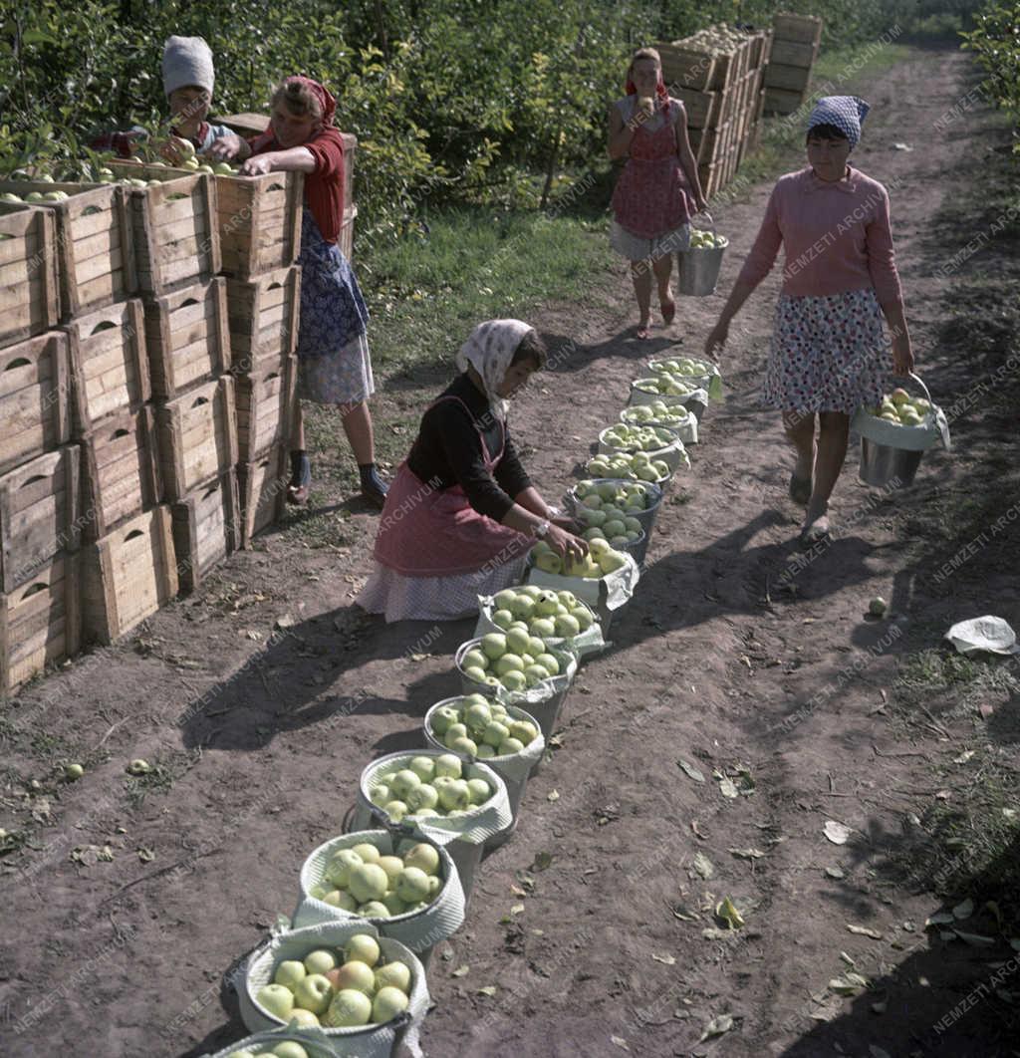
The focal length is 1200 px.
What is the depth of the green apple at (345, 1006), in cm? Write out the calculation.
Endpoints: (327, 1009), (372, 1009)
Physical size ≈ 11.6 cm
Size in the image = 372 - 327 = 45 px
Distance = focal length × physical size / size in the image = 1200 × 11.6 / 45 = 309.3 cm
